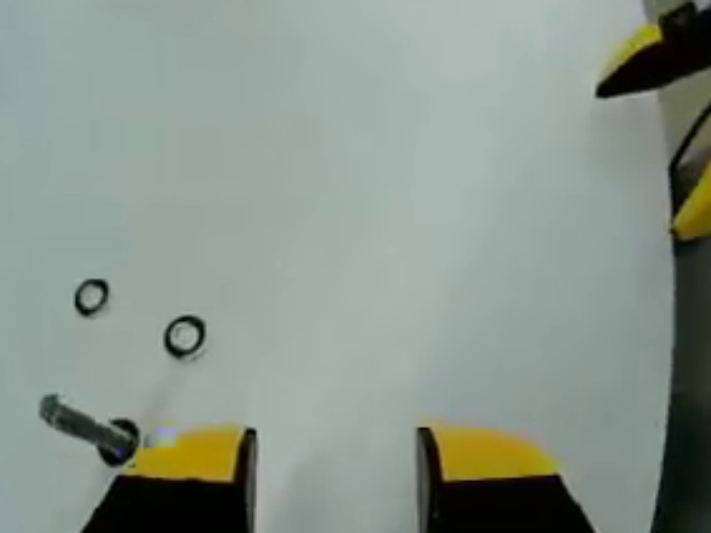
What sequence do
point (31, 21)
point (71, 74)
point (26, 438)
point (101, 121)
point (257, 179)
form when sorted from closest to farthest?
point (26, 438) < point (257, 179) < point (101, 121) < point (71, 74) < point (31, 21)

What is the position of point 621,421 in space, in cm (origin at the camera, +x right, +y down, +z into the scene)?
(10.5, 6.4, 18.6)

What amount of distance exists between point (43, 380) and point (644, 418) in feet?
0.82

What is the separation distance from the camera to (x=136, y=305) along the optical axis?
0.22m

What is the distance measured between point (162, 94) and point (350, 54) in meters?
0.11

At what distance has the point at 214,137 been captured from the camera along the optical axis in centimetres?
26.5

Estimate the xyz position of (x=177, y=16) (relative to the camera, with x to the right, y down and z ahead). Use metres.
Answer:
(-0.124, -0.171, 0.324)

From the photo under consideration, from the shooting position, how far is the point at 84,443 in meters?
0.19

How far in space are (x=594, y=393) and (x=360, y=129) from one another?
0.552 feet

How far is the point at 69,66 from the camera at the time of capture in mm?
305

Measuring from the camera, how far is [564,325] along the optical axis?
8.20 inches

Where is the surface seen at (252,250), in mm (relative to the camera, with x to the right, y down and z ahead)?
(-45, -7, 231)

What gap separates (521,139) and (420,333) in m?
0.12

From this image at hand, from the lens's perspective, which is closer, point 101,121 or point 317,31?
point 101,121

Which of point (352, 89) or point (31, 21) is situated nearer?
point (352, 89)

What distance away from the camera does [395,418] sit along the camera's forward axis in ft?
0.64

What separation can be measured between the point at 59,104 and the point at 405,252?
0.23 m

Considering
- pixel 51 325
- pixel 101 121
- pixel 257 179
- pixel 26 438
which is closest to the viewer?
pixel 26 438

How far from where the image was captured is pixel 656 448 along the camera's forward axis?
7.05 inches

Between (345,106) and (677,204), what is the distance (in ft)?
0.61

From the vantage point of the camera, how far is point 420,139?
0.26 metres

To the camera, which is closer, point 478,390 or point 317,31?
point 478,390

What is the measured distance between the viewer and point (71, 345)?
8.21 inches
